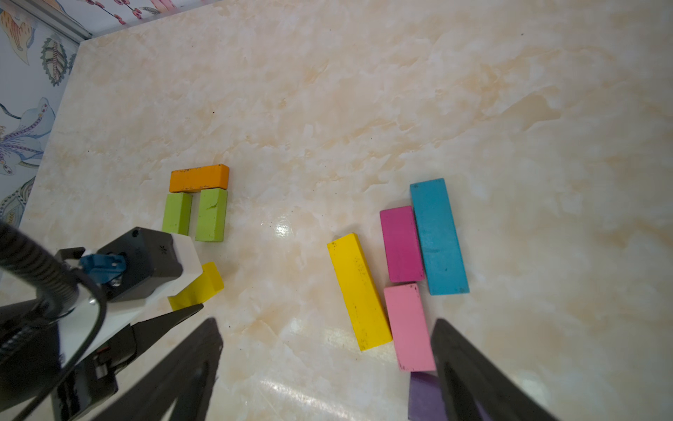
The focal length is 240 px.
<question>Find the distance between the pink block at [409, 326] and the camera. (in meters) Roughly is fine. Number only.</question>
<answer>0.19</answer>
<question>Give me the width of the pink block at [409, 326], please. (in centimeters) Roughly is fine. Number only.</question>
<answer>3</answer>
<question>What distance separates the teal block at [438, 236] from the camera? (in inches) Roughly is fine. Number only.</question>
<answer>8</answer>
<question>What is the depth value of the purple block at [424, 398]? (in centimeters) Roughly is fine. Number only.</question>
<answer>18</answer>
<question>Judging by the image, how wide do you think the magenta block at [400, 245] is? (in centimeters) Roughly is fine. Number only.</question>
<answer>3</answer>
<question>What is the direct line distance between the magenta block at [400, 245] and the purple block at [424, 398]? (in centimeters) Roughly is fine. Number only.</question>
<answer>11</answer>
